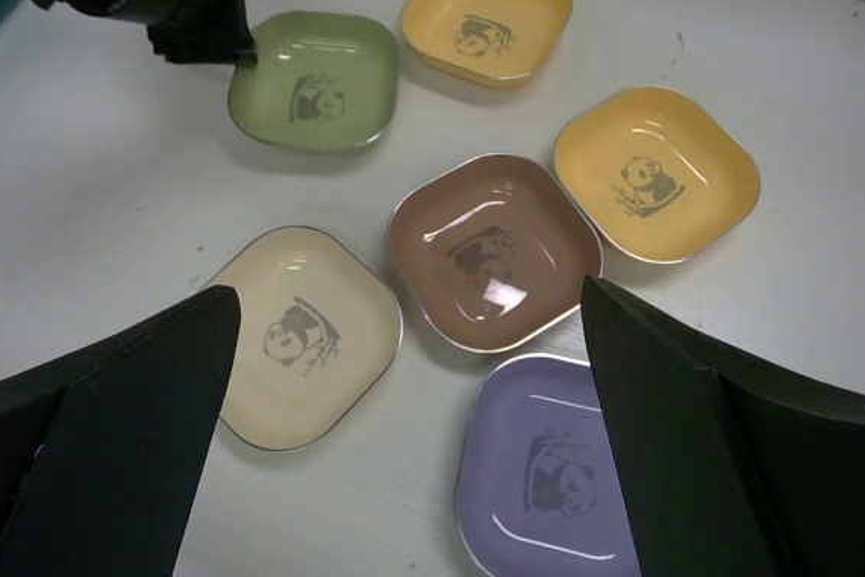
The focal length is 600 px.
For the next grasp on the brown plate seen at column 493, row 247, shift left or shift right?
right
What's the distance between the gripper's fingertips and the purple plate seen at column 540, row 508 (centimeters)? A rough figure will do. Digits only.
31
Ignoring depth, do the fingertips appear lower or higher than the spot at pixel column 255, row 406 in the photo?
Higher
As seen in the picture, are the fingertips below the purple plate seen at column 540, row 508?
No
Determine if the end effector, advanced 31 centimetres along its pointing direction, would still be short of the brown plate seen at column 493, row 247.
No
